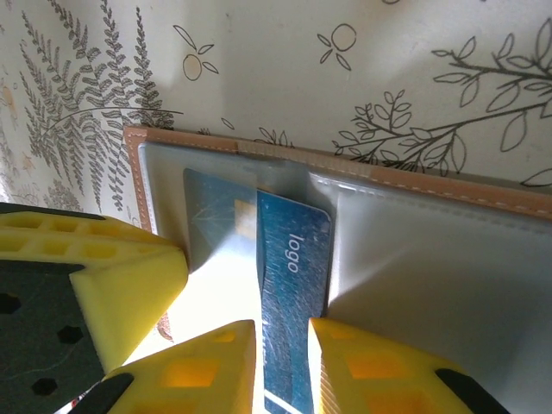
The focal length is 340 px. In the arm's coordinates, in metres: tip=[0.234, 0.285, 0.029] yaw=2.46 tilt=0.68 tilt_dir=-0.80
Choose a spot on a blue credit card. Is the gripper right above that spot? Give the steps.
Blue credit card: pixel (297, 259)
Going straight down, the gripper lands at: (297, 321)
Error right in the picture ≈ 0.001 m
Error up in the picture ≈ 0.021 m
Picture right, in the arm's axes = (cos(yaw), sin(yaw)) = (cos(2.46), sin(2.46)) = (-0.777, 0.630)
Picture up, in the arm's axes = (-sin(yaw), cos(yaw)) = (-0.630, -0.777)
Move = error right * picture right + error up * picture up = 0.001 * (-0.777, 0.630) + 0.021 * (-0.630, -0.777) = (-0.014, -0.016) m
Target = tip + move = (0.234, 0.285) + (-0.014, -0.016) = (0.220, 0.269) m
Length of the move = sqrt((-0.014)^2 + (-0.016)^2) = 0.021 m
Lined up (within 0.02 m)? 0.021 >= 0.02, so no
